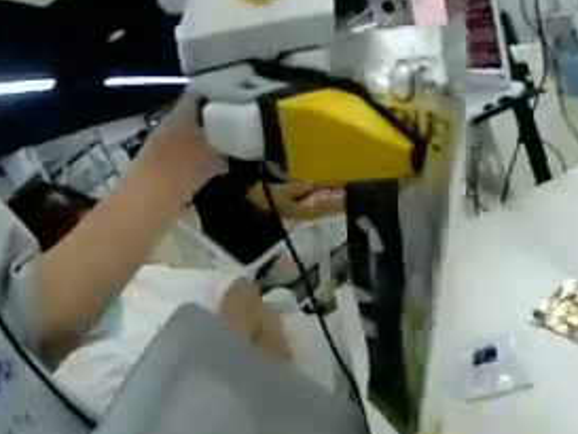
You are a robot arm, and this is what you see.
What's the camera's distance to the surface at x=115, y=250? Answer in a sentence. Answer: The distance from the camera to the surface at x=115, y=250 is 298 mm.
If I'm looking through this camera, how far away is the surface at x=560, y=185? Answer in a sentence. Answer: The picture puts the surface at x=560, y=185 at a depth of 501 mm.
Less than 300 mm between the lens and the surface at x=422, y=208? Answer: Yes.
